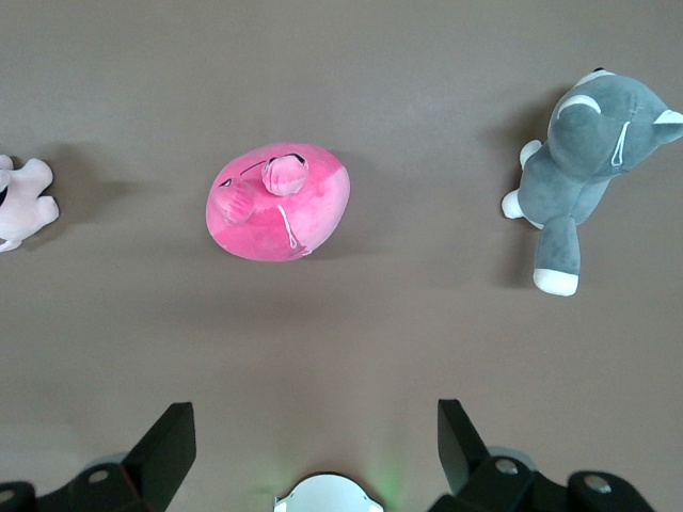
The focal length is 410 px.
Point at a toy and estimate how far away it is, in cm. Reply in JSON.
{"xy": [279, 200], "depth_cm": 46.0}
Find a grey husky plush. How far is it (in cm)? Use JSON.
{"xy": [610, 122], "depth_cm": 43.1}
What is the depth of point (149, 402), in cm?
69.2
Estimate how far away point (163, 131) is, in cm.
59.8
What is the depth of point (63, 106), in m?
0.59
